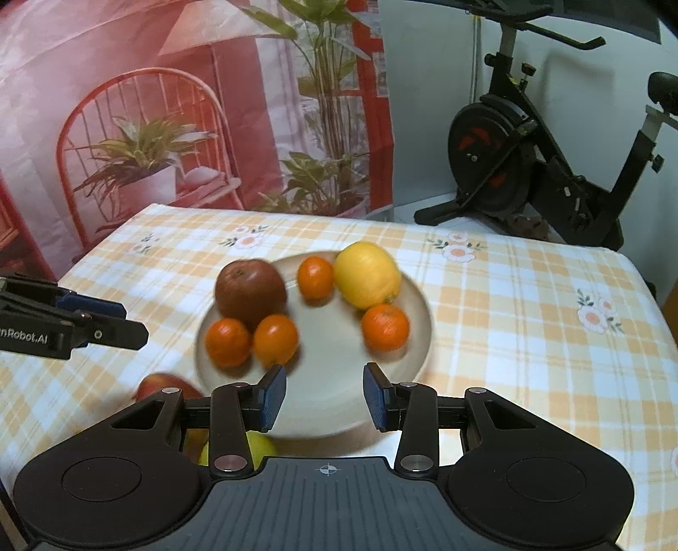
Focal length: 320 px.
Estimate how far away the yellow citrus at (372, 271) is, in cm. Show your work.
True size ≈ 5.3 cm
Edge pixels: (338, 289), (394, 260)
Size in the image = √((394 - 338)² + (289 - 260)²) = 63 px
Depth = focal length · true size / size in the image = 320 · 5.3 / 63 = 26.9 cm
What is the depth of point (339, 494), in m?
0.049
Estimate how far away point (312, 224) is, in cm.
43.2
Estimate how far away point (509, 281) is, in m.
0.290
